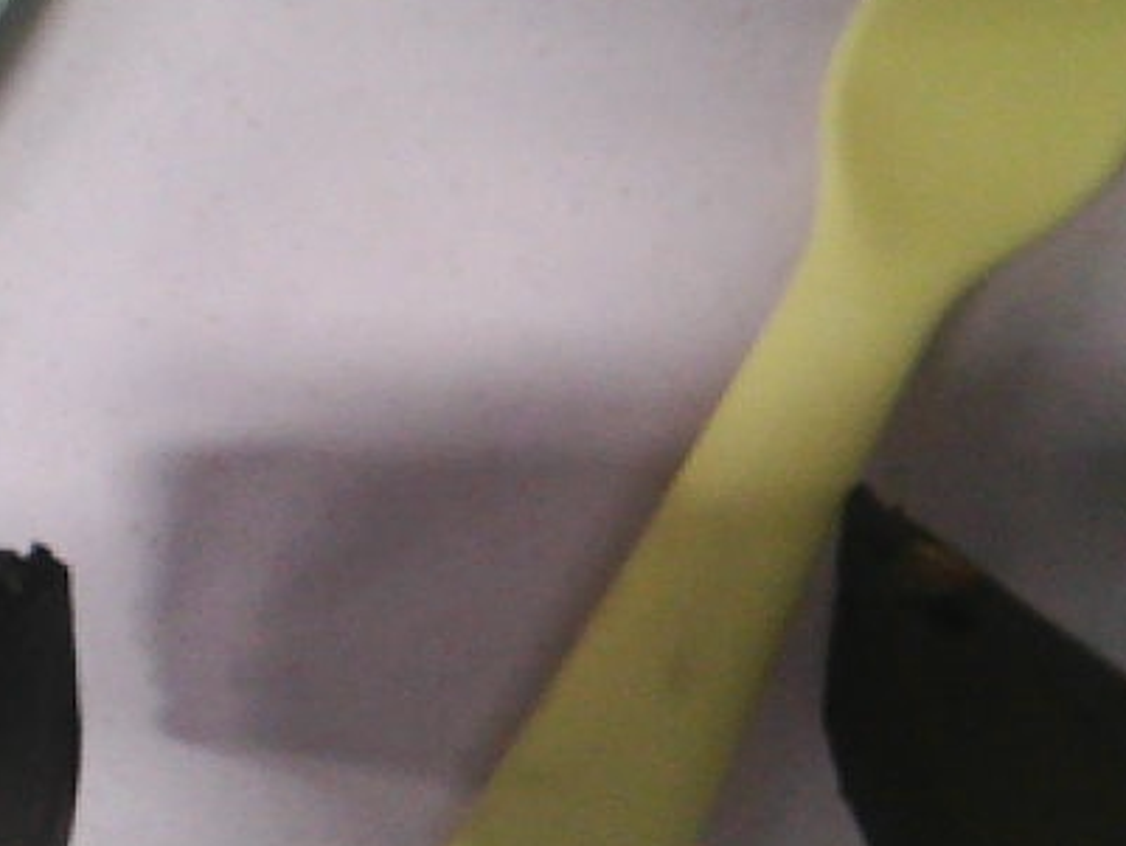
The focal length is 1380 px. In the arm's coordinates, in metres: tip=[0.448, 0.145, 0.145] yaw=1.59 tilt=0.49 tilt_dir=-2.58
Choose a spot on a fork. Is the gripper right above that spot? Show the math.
Fork: pixel (1023, 21)
Where the gripper would land: (515, 591)
Offset right in the image: about 0.048 m
Offset up in the image: about 0.052 m
Image right, in the arm's axes = (cos(yaw), sin(yaw)) = (cos(1.59), sin(1.59)) = (-0.019, 1.000)
Image up, in the arm's axes = (-sin(yaw), cos(yaw)) = (-1.000, -0.019)
Move = offset right * image right + offset up * image up = 0.048 * (-0.019, 1.000) + 0.052 * (-1.000, -0.019) = (-0.053, 0.047) m
New position = tip + move = (0.448, 0.145) + (-0.053, 0.047) = (0.395, 0.192) m
Length of the move = sqrt((-0.053)^2 + 0.047^2) = 0.071 m
Lined up (within 0.02 m)? 0.071 >= 0.02, so no
